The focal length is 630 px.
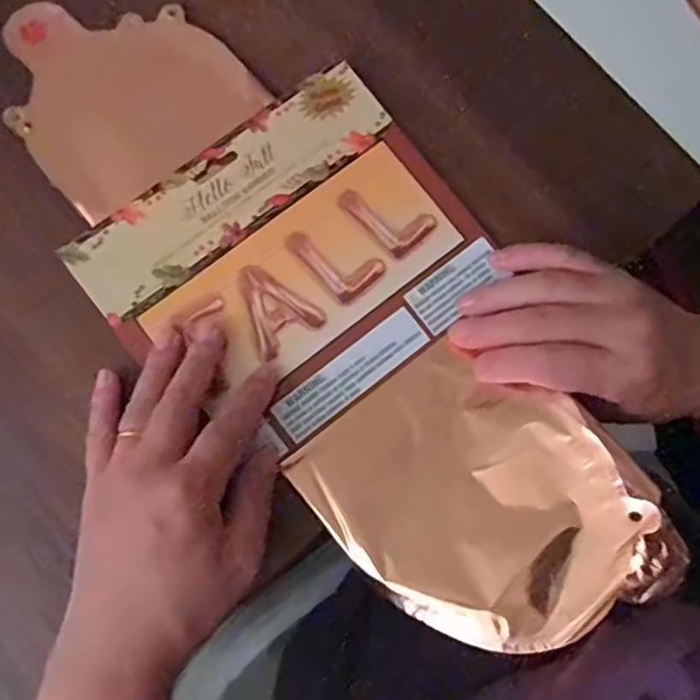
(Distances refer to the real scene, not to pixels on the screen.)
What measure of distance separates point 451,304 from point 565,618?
16.3 cm

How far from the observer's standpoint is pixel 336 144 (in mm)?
354

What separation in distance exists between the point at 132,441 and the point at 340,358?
0.11 meters

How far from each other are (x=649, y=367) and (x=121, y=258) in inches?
10.70

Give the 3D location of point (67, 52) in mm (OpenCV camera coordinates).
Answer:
(-163, -172, 361)

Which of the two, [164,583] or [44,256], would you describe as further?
[44,256]

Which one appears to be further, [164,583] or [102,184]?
[102,184]

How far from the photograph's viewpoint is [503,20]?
0.38 m

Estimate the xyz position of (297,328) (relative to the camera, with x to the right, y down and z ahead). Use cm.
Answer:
(-2.8, -1.2, 33.6)

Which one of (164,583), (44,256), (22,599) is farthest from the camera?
(44,256)

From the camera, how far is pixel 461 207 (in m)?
0.35

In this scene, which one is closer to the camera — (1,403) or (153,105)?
(1,403)

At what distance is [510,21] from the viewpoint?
377 mm

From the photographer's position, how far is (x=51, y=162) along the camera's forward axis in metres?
0.35

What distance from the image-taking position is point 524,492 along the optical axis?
0.956 feet

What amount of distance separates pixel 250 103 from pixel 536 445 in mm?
242

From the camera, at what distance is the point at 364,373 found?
1.097ft

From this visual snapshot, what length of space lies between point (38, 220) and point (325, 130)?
0.17 meters

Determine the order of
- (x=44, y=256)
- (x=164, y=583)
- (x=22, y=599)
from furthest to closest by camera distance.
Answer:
1. (x=44, y=256)
2. (x=22, y=599)
3. (x=164, y=583)

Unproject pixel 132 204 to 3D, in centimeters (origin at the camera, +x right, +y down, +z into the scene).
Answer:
(-11.9, -7.9, 34.2)

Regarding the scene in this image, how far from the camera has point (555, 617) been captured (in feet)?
0.88

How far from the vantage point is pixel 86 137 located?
0.35 meters

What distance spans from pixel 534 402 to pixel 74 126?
11.46 inches
